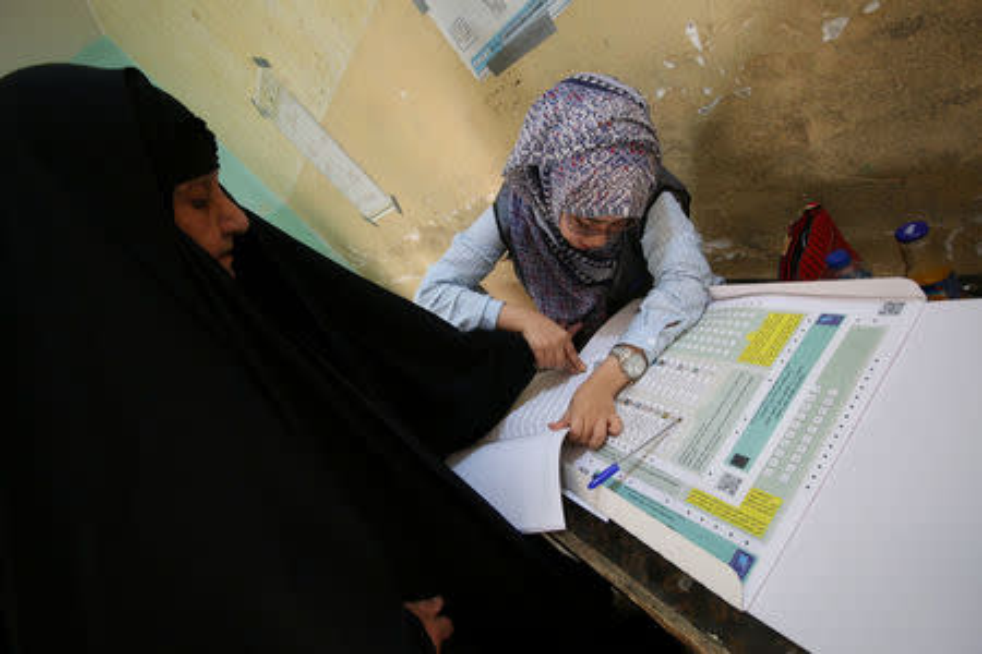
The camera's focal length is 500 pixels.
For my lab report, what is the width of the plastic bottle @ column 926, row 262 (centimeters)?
Approximately 7.1 centimeters.
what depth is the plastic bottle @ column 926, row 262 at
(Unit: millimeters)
Approximately 871 millimeters.
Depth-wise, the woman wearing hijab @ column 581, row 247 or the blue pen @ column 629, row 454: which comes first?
The blue pen.
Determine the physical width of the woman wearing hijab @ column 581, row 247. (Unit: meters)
Approximately 0.409 meters.
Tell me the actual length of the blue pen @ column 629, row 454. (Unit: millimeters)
Approximately 134 millimeters.
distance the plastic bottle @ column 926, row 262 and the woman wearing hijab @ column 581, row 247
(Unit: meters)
Approximately 0.596 meters.
